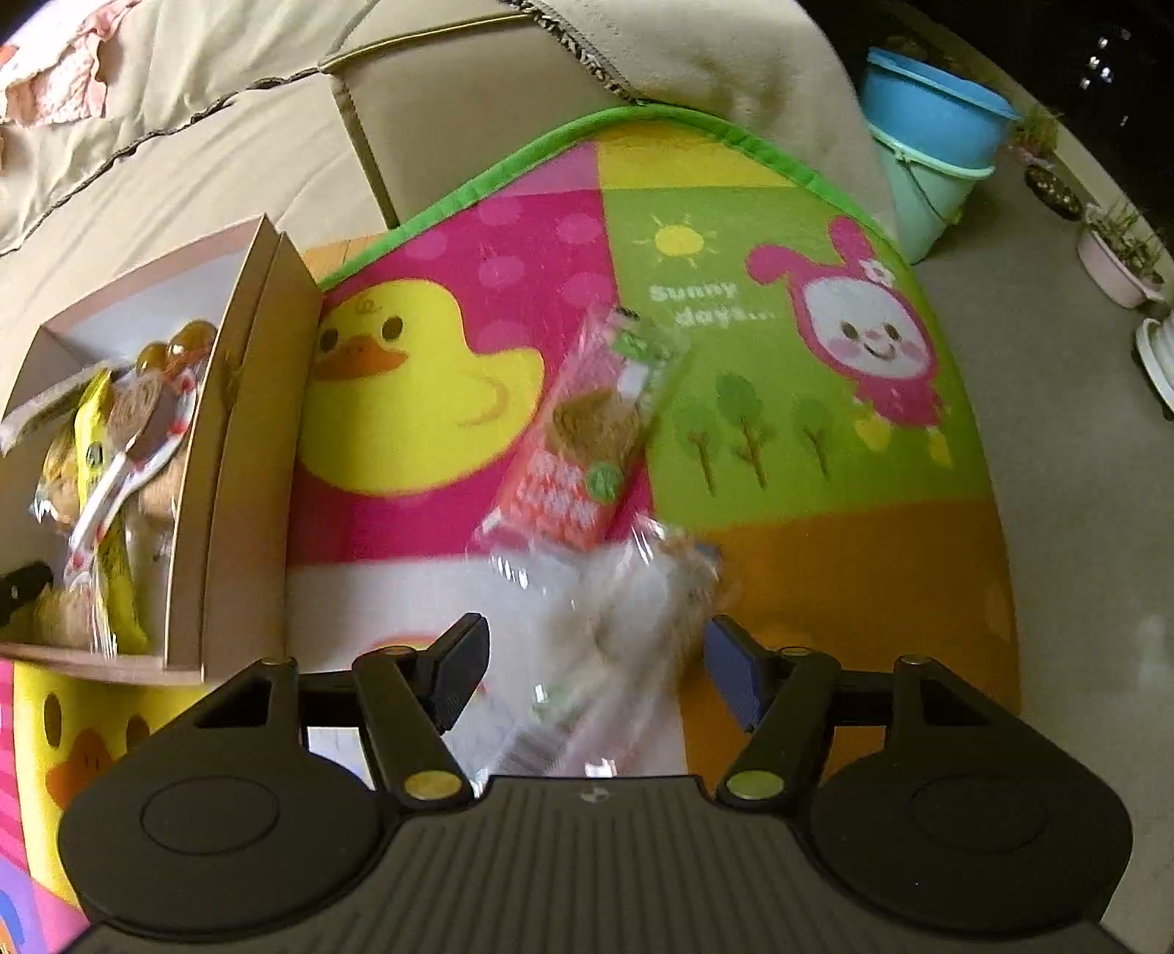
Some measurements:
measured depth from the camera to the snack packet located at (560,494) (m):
0.20
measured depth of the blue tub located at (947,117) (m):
0.59
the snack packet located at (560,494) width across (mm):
41
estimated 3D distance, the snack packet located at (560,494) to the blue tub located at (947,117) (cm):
93
